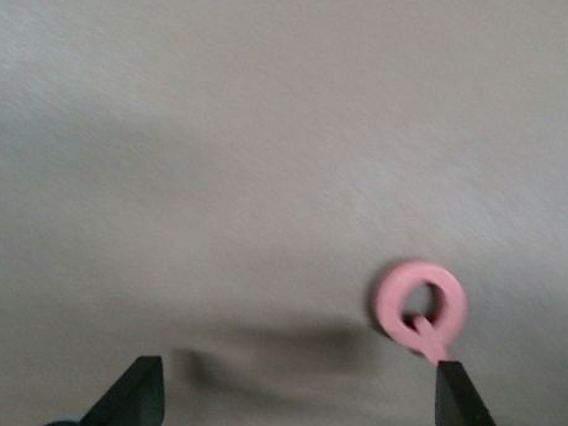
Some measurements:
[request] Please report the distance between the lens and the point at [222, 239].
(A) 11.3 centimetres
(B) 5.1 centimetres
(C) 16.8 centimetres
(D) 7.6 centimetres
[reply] C
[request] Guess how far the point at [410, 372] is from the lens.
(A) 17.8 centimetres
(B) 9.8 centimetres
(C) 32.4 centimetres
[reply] A
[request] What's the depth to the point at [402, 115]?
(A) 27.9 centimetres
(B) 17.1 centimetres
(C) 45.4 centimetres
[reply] B
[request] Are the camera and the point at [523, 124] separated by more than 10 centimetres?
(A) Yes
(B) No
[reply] A
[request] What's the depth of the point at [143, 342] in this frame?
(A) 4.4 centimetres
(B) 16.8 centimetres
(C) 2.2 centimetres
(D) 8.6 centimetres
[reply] B
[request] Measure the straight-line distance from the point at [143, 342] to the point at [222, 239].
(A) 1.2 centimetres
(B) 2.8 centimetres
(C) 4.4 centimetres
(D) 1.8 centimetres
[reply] C
